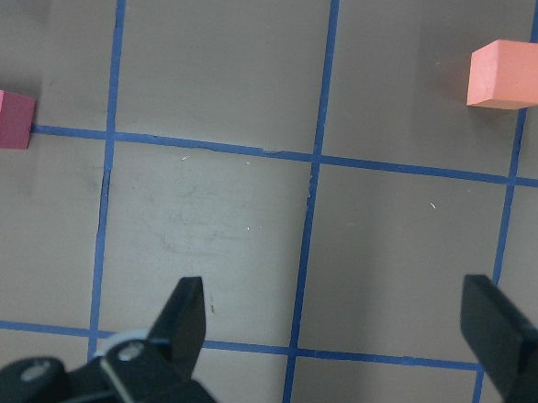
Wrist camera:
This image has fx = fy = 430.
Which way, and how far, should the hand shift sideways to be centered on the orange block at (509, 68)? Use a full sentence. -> Compared with the fingertips, the orange block at (509, 68) sits off to the side by 199 millimetres right.
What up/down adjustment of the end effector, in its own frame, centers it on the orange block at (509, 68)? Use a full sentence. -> For the arm to point straight at the orange block at (509, 68), its up/down shift in the gripper frame is 94 millimetres up.
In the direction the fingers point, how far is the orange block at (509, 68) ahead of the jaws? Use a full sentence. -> Only counting the approach direction, the orange block at (509, 68) is forward of the fingertip plane by 319 millimetres.
